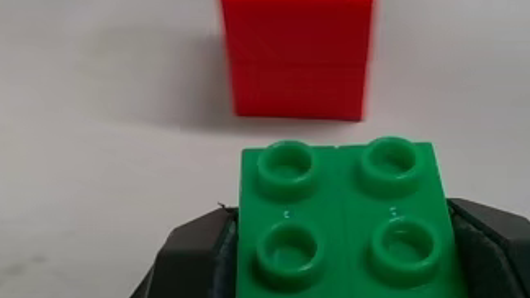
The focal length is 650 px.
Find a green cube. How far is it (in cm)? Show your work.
Location: (293, 272)
Edges: (238, 261), (345, 261)
Apparent size = 345 - 238 = 107 px
Actual size: about 1.5 cm
Depth = focal length * actual size / apparent size = 650 * 1.5 / 107 = 9.1 cm
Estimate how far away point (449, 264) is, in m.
0.087
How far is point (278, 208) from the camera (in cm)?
9.4
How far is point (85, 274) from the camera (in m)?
0.128
